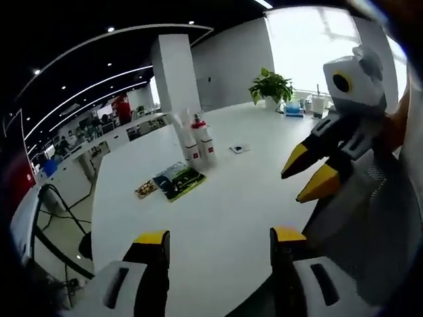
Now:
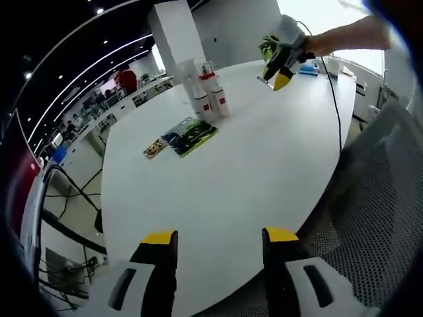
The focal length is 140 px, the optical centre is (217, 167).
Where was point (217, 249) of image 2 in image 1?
[202, 285]
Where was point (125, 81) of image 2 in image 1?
[121, 110]
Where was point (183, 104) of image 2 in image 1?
[174, 146]
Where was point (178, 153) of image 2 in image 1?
[167, 197]
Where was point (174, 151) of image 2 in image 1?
[164, 195]
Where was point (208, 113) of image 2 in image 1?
[197, 161]
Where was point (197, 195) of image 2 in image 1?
[184, 238]
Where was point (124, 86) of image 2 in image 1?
[120, 115]
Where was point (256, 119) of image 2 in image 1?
[241, 168]
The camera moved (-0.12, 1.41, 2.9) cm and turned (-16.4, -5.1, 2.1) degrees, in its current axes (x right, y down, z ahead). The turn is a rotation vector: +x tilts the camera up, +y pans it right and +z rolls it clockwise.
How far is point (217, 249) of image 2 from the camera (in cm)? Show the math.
Match in image 1: (202, 285)
Lens distortion: too large to triangulate
Depth: about 15.2 cm
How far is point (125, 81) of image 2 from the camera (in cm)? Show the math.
Match in image 1: (121, 110)
Lens distortion: too large to triangulate
Depth: about 260.3 cm
